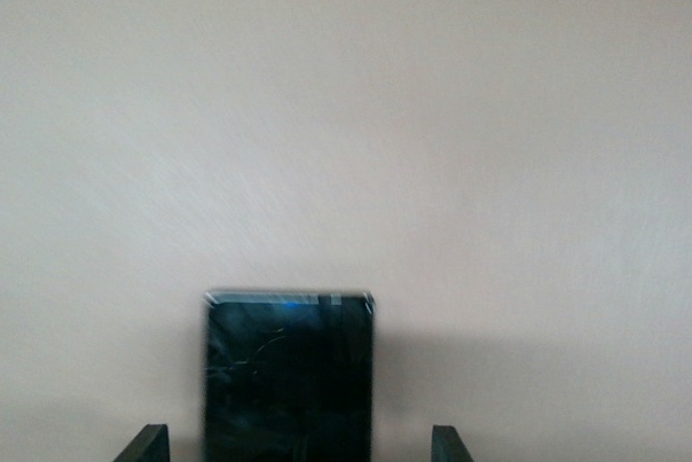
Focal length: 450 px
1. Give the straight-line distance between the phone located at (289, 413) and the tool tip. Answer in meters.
0.018m.
